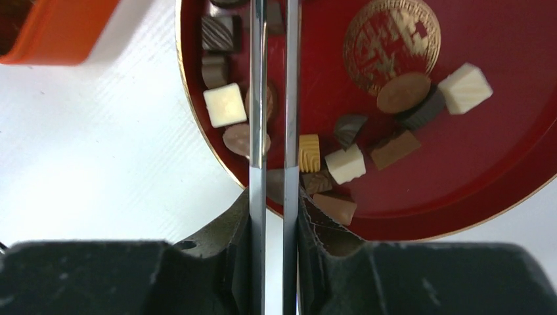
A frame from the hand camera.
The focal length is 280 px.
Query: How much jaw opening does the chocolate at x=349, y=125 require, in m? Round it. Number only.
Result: 0.02
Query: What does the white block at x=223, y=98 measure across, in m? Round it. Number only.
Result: 0.03
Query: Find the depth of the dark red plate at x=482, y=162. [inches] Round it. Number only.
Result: 9
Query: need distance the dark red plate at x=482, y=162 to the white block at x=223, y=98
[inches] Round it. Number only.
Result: 8
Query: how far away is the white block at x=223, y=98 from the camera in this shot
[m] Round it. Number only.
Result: 0.21
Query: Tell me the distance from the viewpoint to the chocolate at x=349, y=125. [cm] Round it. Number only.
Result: 20
